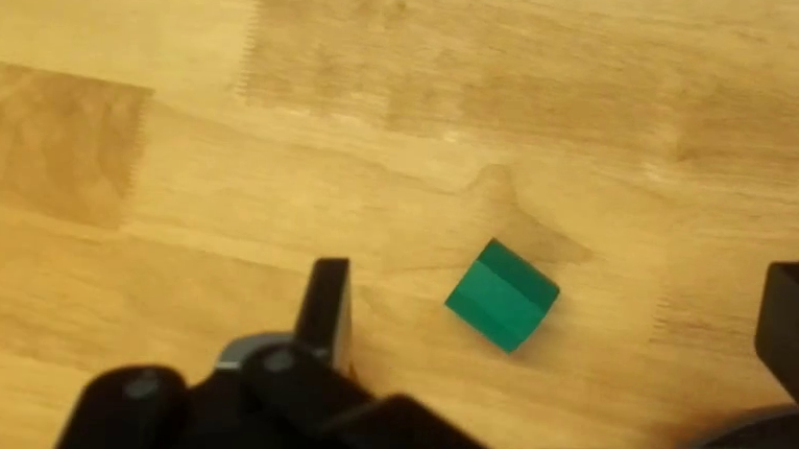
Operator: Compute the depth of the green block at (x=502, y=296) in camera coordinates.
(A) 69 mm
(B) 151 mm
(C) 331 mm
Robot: (C)
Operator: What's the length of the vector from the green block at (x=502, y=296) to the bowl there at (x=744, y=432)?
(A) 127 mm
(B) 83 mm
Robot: (A)
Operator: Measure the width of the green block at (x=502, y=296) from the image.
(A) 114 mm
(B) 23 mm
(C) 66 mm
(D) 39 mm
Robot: (D)
